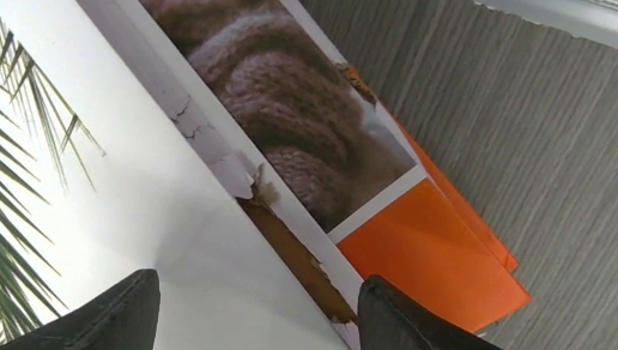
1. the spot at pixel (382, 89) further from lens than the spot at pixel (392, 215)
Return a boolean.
true
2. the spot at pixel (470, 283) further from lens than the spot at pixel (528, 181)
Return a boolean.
false
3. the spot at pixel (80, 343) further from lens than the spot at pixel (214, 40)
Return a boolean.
false
